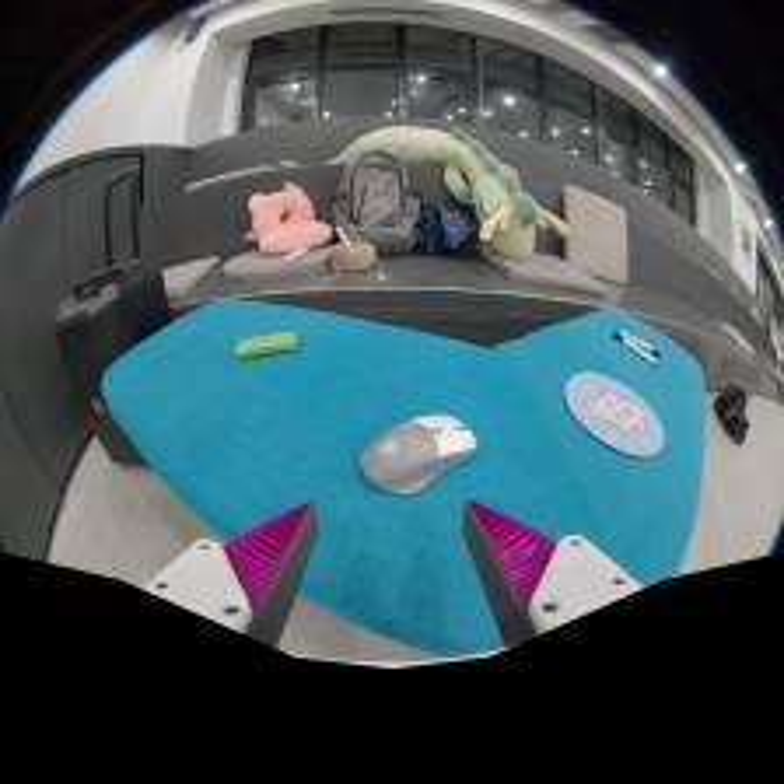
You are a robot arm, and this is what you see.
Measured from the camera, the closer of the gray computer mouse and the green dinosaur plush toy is the gray computer mouse.
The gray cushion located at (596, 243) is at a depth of 115.7 cm.
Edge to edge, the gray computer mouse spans 5.9 cm.
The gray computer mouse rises 3.7 cm from the table.
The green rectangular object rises 2.3 cm from the table.
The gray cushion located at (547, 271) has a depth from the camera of 98.4 cm.
